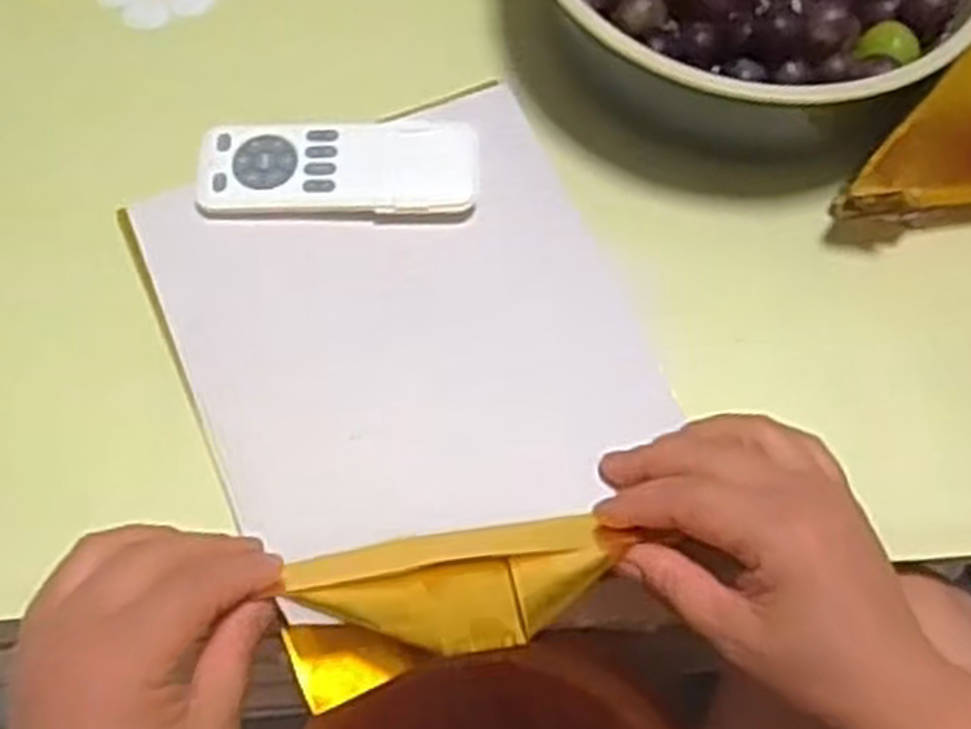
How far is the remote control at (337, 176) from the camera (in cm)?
50.5
